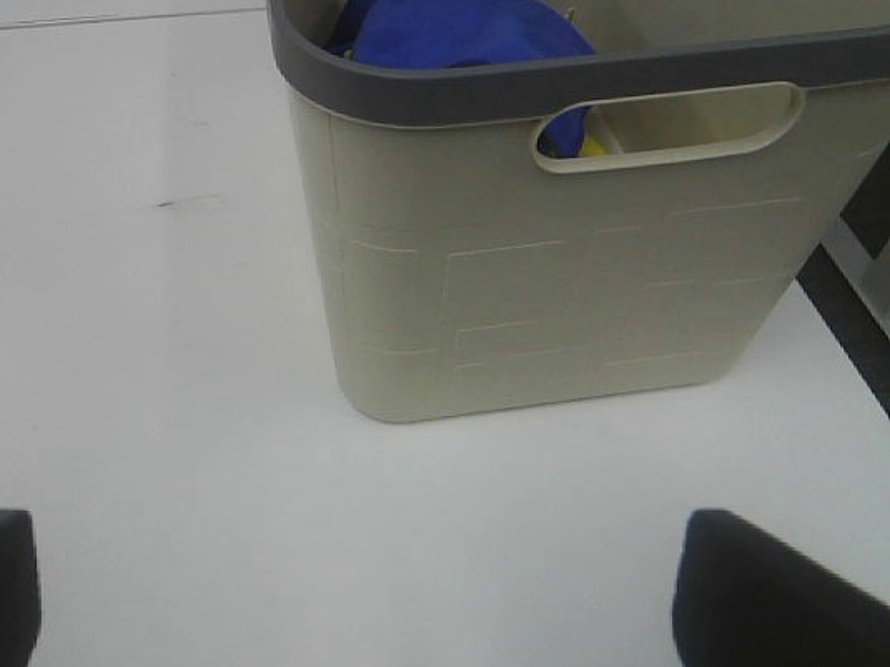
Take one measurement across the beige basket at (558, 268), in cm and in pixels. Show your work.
Physical span ≈ 21.7 cm
Opposite edges: (306, 202), (844, 202)
Span in the image = 844 − 306 = 538 px
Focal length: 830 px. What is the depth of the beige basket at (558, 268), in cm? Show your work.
Distance from the camera = focal length × physical span / span in the image = 830 × 21.7 / 538 = 33.5 cm
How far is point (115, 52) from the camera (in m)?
0.66
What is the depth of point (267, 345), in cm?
47.3
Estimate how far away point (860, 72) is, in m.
0.28
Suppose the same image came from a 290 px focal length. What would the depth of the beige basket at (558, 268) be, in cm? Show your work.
Distance from the camera = focal length × physical span / span in the image = 290 × 21.7 / 538 = 11.7 cm
